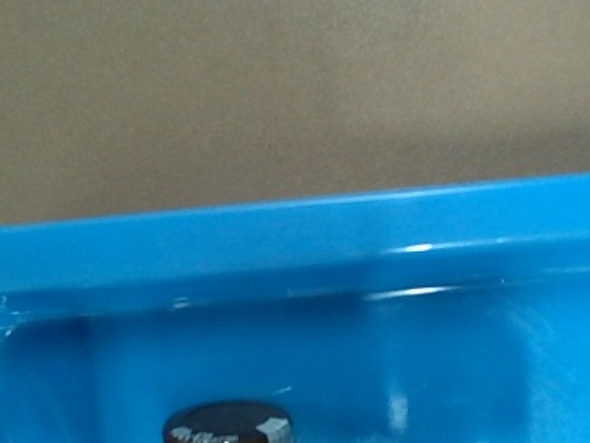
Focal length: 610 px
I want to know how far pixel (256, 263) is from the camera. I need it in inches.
4.9 in
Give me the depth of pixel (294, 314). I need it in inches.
6.0 in
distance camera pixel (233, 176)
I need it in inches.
6.1 in
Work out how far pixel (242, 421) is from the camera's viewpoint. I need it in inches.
5.4 in
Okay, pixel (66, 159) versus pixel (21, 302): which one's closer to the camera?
Pixel (21, 302)
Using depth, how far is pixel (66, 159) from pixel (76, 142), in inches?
0.2 in
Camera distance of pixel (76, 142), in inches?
6.2 in
